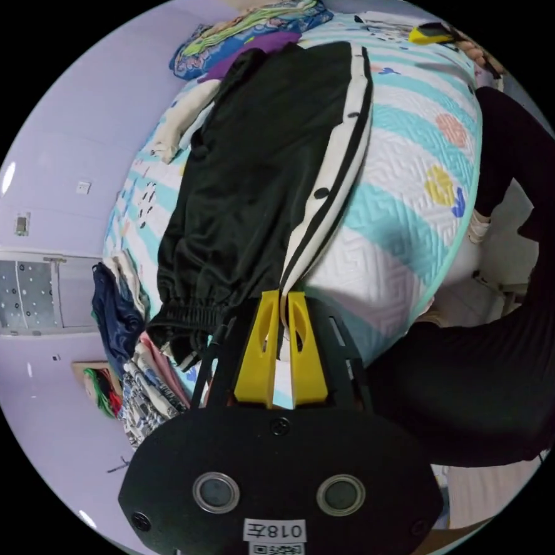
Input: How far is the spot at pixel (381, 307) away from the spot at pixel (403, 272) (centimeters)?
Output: About 5.4 centimeters
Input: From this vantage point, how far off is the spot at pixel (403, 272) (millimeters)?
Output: About 192 millimeters
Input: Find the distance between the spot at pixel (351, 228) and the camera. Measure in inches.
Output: About 8.2 inches
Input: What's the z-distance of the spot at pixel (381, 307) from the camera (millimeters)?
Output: About 200 millimeters
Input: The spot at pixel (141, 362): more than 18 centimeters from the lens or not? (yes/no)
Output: Yes
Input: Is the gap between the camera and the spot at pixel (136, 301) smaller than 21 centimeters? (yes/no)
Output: No
